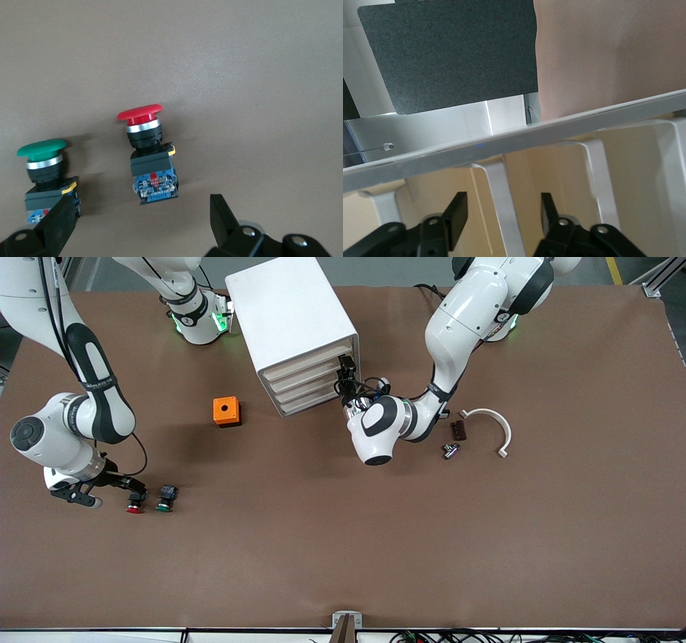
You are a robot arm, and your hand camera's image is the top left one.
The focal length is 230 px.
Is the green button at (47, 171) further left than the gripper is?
Yes.

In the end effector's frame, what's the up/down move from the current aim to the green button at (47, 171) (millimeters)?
Up by 8 mm.

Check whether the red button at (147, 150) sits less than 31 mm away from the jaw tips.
No.

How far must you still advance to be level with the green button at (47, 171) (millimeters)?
33 mm.

